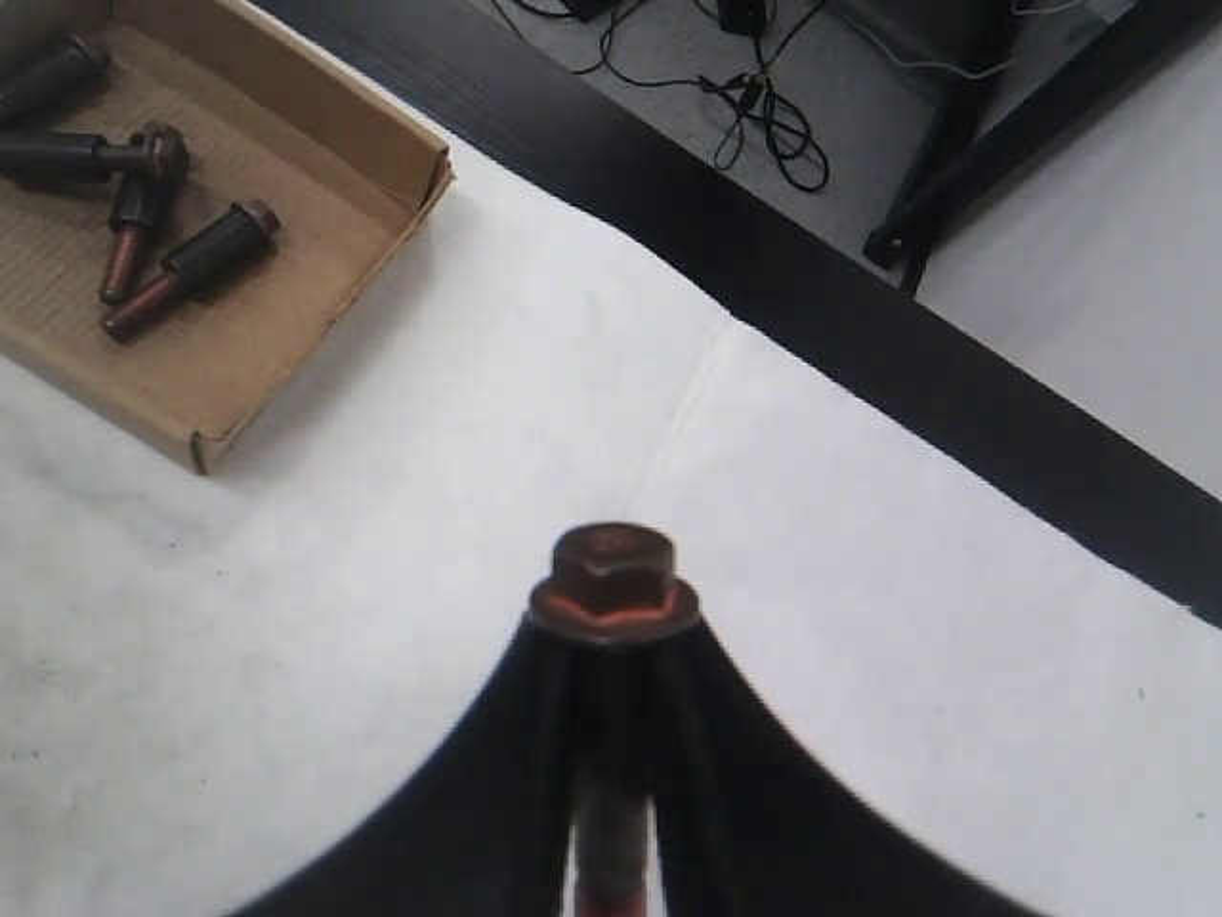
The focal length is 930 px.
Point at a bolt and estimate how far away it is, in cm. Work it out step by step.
Pixel: (222, 249)
Edges: (109, 333), (273, 212)
Apparent size = sqrt((273 - 109)**2 + (333 - 212)**2) = 204 px
Physical size ~ 7.3 cm
Depth = focal length * physical size / apparent size = 930 * 7.3 / 204 = 33.3 cm
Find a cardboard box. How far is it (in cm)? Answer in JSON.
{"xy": [281, 128], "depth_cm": 38.9}
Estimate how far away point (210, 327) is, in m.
0.35
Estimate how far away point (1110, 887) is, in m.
0.40
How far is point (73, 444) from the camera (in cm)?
32.2
